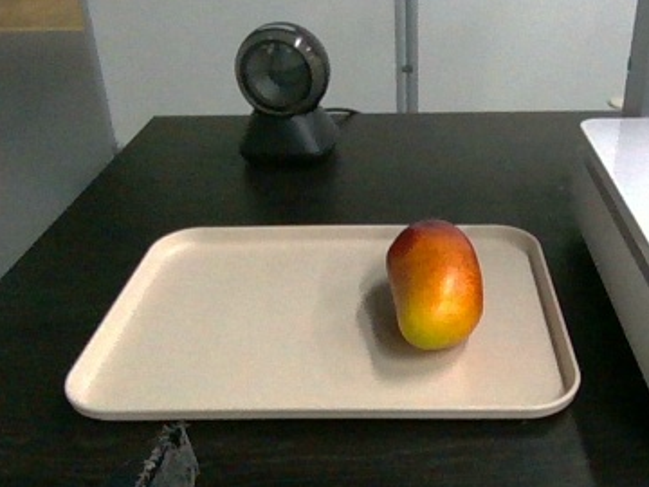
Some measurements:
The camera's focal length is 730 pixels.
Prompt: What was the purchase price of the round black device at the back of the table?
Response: The photo does not show its price.

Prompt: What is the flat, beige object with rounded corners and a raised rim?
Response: A tray.

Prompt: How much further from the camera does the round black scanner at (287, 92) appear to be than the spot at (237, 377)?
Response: 28.4 cm

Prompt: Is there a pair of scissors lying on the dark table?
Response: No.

